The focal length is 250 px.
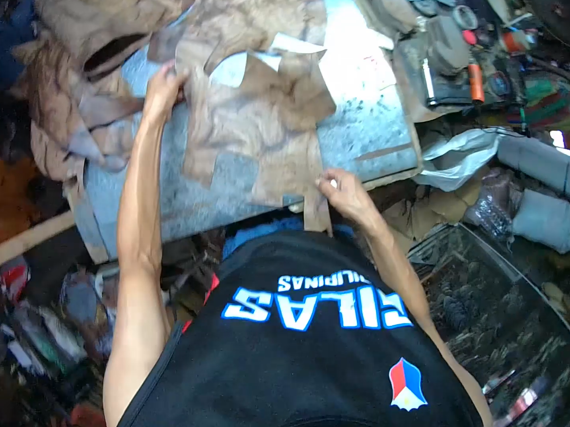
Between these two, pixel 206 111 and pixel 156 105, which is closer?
pixel 156 105

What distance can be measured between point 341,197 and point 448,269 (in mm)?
1557

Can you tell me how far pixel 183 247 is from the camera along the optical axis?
4.174 feet

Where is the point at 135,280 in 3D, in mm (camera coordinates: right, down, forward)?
(-190, 87, 262)

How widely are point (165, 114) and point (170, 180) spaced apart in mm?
158

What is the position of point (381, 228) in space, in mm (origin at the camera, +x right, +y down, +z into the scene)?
(159, 24, 380)

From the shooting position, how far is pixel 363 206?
1.282 feet

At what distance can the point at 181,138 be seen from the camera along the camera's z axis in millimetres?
452

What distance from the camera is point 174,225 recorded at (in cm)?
49.3

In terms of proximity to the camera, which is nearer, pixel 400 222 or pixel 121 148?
pixel 121 148

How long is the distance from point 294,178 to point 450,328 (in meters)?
1.304

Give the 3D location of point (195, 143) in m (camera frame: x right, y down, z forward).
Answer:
(-0.178, -0.143, 0.456)

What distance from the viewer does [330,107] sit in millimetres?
393

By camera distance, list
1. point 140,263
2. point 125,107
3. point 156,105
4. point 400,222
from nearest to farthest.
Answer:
point 140,263, point 156,105, point 125,107, point 400,222

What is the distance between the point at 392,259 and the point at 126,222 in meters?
0.425

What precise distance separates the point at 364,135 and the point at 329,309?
34.7cm

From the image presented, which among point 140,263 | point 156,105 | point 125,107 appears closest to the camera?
point 140,263

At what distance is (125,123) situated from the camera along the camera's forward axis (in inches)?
17.13

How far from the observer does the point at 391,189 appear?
1401 mm

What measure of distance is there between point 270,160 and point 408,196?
1251mm

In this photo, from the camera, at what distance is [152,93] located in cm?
32.8

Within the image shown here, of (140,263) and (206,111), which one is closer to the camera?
(140,263)

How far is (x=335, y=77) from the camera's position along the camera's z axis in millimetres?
445
